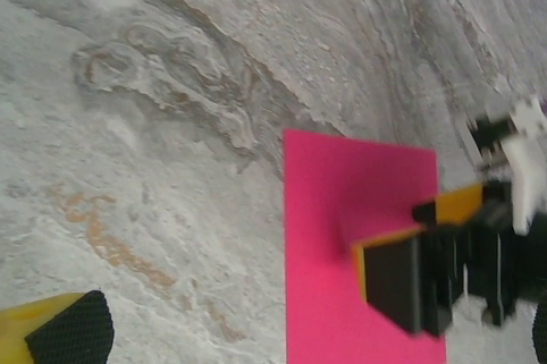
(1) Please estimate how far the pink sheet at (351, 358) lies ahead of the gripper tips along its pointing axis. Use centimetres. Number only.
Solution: 14.1
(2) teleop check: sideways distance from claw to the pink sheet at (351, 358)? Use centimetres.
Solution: right: 2.1
